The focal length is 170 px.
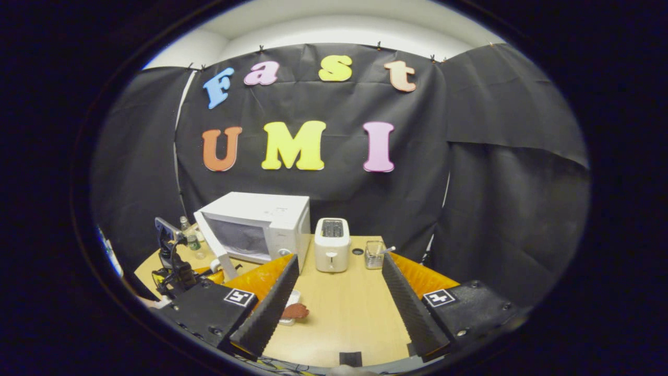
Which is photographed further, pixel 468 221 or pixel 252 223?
pixel 468 221

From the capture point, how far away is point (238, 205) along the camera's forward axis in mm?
612

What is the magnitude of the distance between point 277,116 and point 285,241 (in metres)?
0.789

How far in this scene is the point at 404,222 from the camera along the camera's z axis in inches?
38.12

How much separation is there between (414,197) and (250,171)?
999 millimetres

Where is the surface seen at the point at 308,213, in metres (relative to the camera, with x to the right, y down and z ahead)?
(-0.128, 0.109, 0.754)

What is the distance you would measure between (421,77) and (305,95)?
74.4cm

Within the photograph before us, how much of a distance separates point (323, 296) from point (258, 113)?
110.3 cm

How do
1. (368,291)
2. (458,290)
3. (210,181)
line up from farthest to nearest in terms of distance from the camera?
(210,181)
(368,291)
(458,290)

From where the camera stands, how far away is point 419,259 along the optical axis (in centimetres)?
107.6

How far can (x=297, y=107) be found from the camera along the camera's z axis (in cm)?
83.9

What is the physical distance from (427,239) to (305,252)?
846 mm

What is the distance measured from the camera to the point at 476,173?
596 millimetres

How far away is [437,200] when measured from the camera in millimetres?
900

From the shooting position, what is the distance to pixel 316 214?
98.1cm

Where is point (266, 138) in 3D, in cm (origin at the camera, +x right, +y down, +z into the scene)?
(-41.0, -36.5, 88.5)

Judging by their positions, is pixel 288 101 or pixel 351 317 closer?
pixel 351 317

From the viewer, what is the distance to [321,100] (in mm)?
822

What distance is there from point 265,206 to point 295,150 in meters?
0.442

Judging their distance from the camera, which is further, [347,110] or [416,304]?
[347,110]

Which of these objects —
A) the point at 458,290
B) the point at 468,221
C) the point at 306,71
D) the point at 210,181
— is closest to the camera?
the point at 458,290

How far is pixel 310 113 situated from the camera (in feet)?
2.793

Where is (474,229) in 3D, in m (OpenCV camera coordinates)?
(0.684, 0.208, 0.600)
